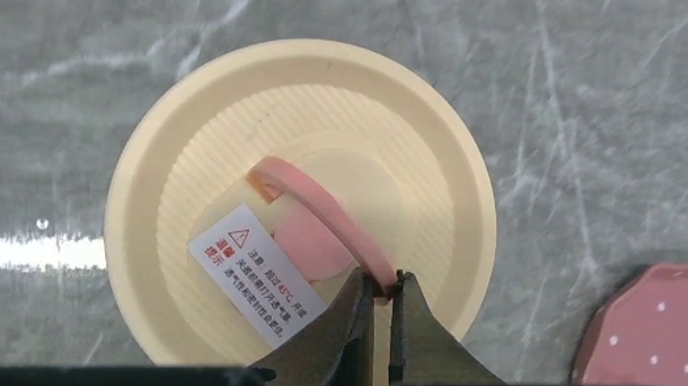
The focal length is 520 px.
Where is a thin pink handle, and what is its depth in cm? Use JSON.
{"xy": [277, 176], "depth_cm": 14.2}
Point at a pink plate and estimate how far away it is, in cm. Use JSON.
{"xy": [680, 331], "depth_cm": 37.2}
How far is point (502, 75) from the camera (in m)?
0.335
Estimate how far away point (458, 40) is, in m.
0.323
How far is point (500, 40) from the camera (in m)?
0.337
